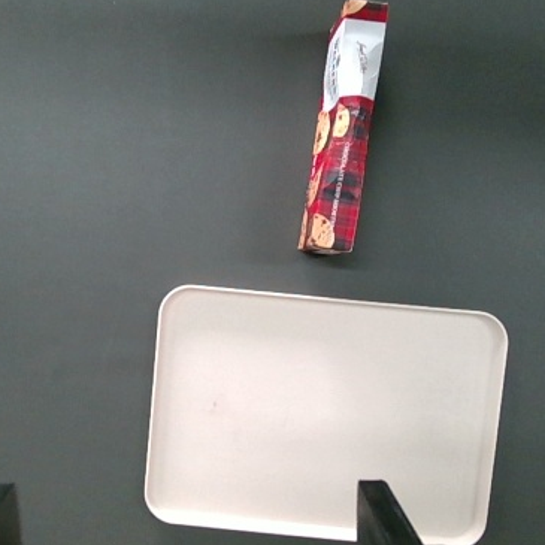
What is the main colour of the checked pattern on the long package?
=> Red
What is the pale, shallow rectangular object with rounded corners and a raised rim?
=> A tray
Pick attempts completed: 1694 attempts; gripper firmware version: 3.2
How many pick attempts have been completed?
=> A total of 1694 pick attempts have been completed.
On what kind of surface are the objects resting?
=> A plain dark grey surface
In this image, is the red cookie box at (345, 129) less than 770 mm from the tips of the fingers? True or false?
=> true
